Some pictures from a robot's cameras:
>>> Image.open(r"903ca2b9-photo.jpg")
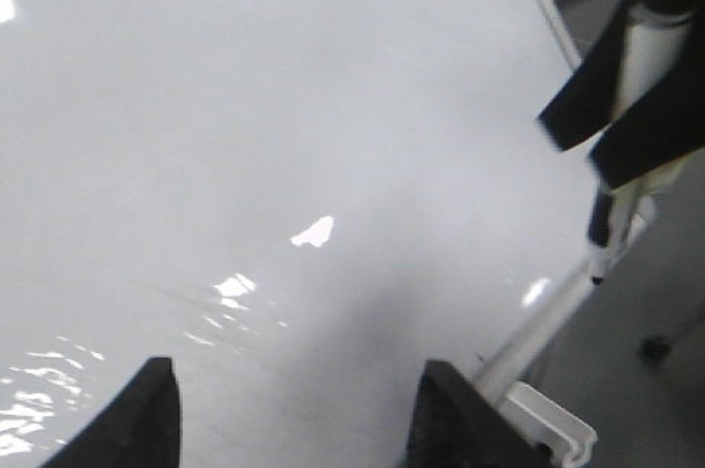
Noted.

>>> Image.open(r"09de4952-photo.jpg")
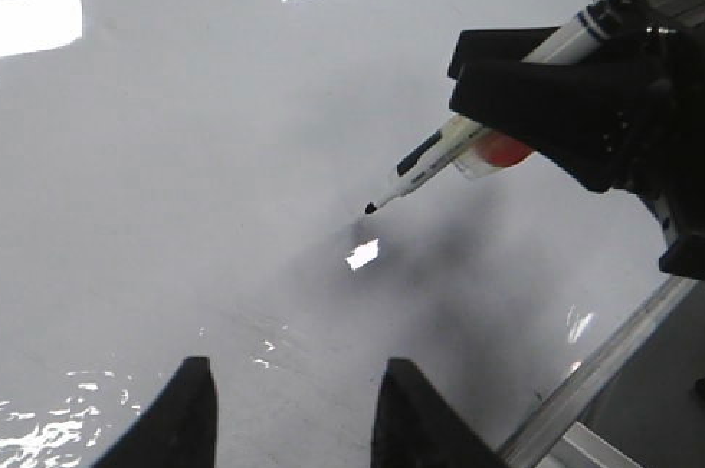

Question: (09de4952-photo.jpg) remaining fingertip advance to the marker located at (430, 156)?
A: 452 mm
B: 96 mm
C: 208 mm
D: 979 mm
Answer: C

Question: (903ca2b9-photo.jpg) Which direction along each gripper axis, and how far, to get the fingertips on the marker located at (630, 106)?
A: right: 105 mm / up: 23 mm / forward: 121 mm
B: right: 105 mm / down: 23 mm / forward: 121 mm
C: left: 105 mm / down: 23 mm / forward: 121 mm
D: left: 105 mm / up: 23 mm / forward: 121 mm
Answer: A

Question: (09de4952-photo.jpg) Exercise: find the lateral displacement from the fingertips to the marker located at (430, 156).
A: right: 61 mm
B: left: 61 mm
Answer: A

